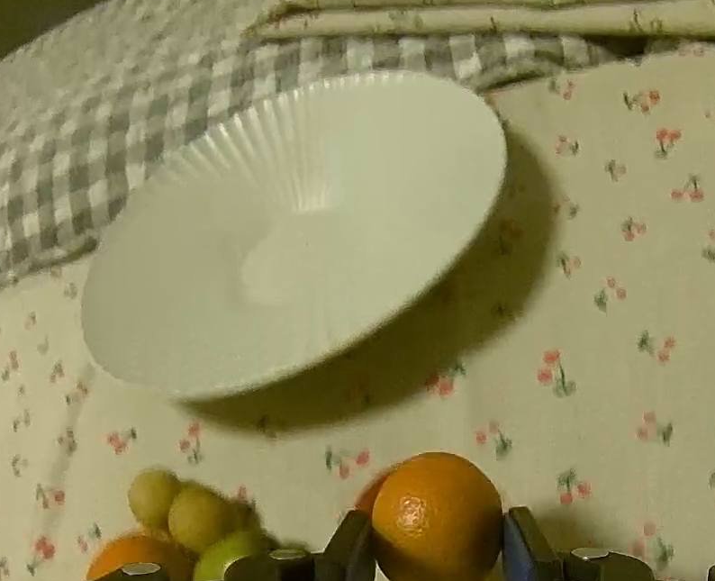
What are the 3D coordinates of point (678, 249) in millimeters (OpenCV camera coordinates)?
(123, -18, 239)

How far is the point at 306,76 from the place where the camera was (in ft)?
1.266

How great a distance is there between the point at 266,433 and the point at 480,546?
152 millimetres

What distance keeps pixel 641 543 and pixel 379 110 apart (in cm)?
24.9

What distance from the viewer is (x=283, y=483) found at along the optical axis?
245 mm

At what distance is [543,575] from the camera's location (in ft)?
0.311

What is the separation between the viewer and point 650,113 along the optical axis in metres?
0.290

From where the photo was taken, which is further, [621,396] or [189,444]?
[189,444]

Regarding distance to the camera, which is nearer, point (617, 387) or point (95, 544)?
point (617, 387)

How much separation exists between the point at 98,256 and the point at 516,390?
226mm

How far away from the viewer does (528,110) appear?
322mm

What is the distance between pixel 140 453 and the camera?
11.19 inches

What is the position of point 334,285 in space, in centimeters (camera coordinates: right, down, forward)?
(-1.0, -0.2, 30.2)

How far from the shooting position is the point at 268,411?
0.894 feet

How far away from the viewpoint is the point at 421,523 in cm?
12.6

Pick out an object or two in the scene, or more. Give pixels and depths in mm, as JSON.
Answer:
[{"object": "orange", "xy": [437, 523], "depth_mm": 126}]

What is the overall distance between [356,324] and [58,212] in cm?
27.7

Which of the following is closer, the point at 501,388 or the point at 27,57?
the point at 501,388
